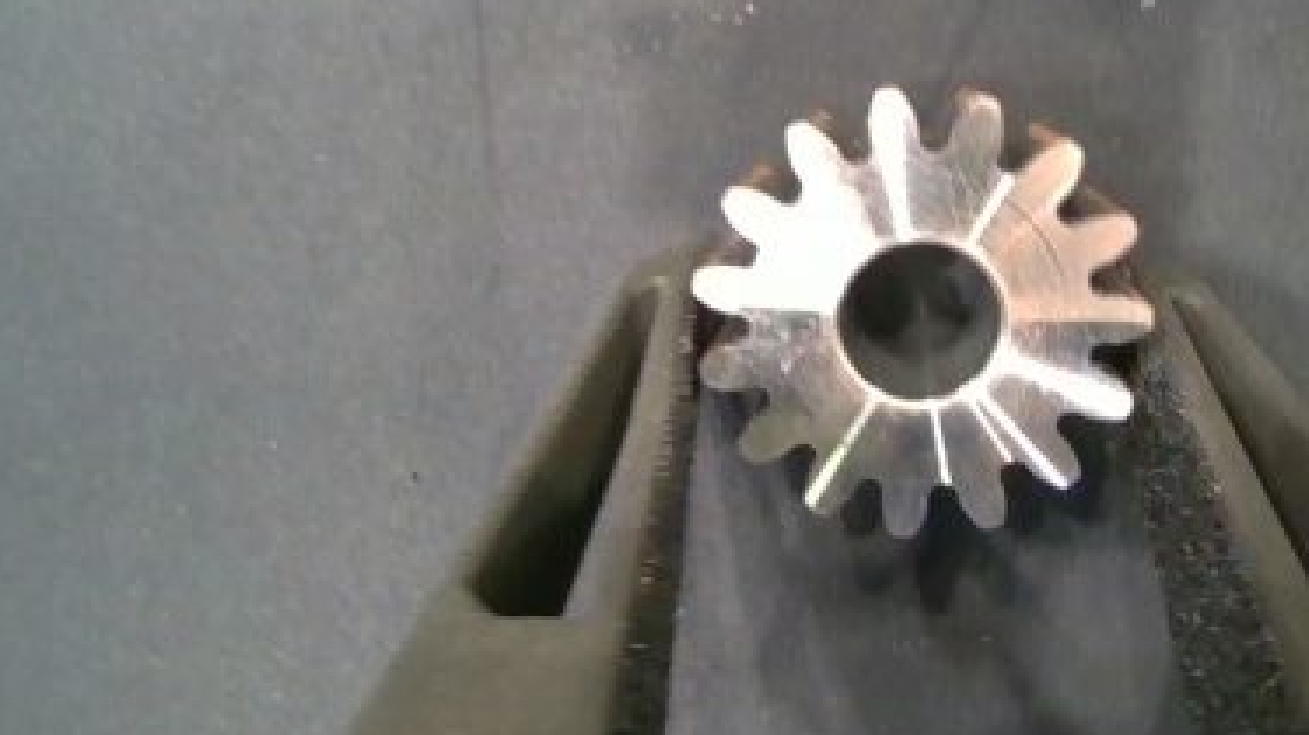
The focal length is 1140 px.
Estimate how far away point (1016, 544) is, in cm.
13.4
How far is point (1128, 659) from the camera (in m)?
0.14
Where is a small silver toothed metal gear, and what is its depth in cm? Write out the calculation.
Pixel: (922, 302)
Opposite edges: (906, 97), (937, 488)
Apparent span = √((937 − 906)² + (488 − 97)²) = 392 px
Physical span ≈ 3.9 cm
Depth = focal length × physical span / apparent span = 1140 × 3.9 / 392 = 11.3 cm
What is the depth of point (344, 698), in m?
0.15
